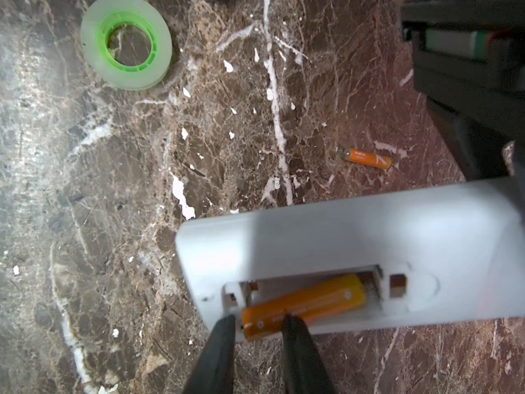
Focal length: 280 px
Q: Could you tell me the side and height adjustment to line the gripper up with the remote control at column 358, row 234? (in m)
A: 0.031m to the right / 0.034m up.
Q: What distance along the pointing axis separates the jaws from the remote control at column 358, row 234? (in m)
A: About 0.006m.
